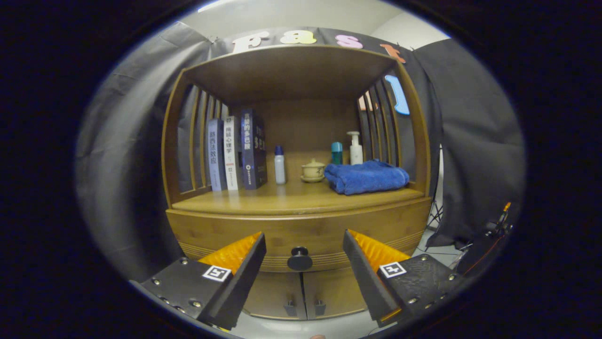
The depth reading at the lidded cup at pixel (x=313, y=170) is 467mm.
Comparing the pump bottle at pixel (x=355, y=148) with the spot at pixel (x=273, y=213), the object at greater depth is the pump bottle at pixel (x=355, y=148).
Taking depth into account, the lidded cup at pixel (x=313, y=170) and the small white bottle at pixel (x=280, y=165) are 106mm apart.
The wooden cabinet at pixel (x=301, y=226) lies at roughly 221mm from the camera.
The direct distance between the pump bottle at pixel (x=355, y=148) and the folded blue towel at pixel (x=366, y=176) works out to 231mm.
